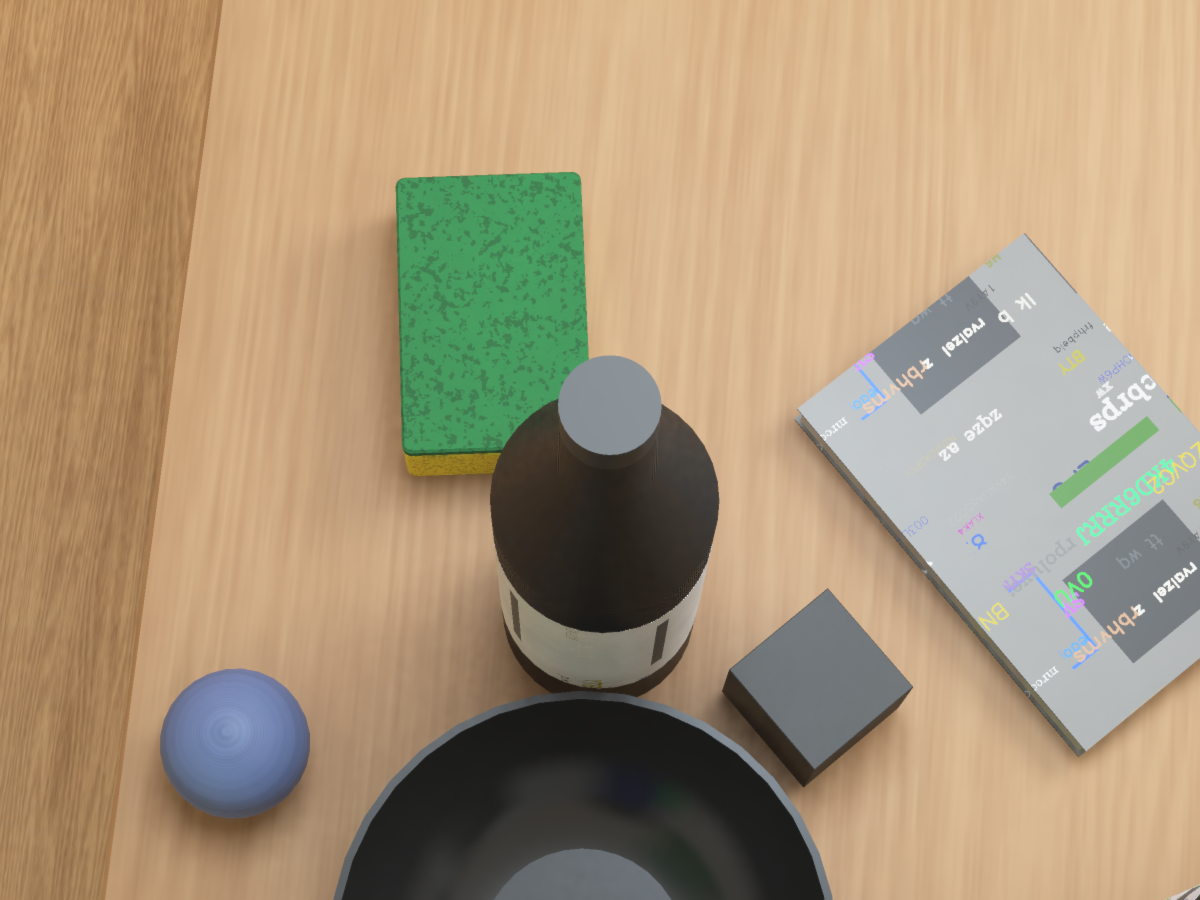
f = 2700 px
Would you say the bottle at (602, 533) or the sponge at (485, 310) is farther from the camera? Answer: sponge
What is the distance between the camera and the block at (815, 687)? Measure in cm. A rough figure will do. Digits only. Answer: 102
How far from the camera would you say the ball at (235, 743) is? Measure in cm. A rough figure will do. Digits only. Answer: 100
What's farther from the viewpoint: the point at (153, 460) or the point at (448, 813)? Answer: point at (153, 460)
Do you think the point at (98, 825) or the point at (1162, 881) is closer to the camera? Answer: point at (1162, 881)
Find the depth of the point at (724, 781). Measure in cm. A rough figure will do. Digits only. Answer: 102
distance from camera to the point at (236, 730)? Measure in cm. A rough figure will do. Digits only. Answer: 100
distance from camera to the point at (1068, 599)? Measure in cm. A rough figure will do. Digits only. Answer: 106
